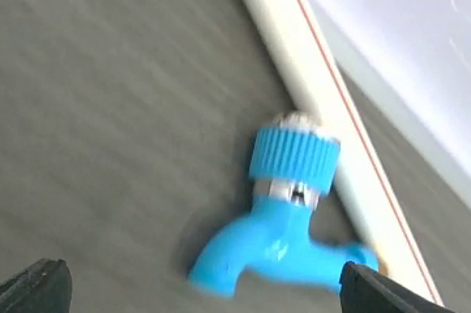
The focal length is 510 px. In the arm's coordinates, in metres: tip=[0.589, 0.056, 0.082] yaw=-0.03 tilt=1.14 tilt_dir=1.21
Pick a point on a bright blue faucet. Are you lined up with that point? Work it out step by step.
Bright blue faucet: pixel (269, 243)
Where the gripper would land, going straight down: (113, 281)
Gap right in the image: about 0.062 m
Gap up in the image: about 0.017 m
Image right, in the arm's axes = (cos(yaw), sin(yaw)) = (cos(-0.03), sin(-0.03)) = (1.000, -0.030)
Image up, in the arm's axes = (-sin(yaw), cos(yaw)) = (0.030, 1.000)
Move = gap right * image right + gap up * image up = 0.062 * (1.000, -0.030) + 0.017 * (0.030, 1.000) = (0.063, 0.015) m
Target = tip + move = (0.589, 0.056) + (0.063, 0.015) = (0.652, 0.071) m
Length of the move = sqrt(0.063^2 + 0.015^2) = 0.065 m
Lined up (within 0.02 m)? 0.065 >= 0.02, so no
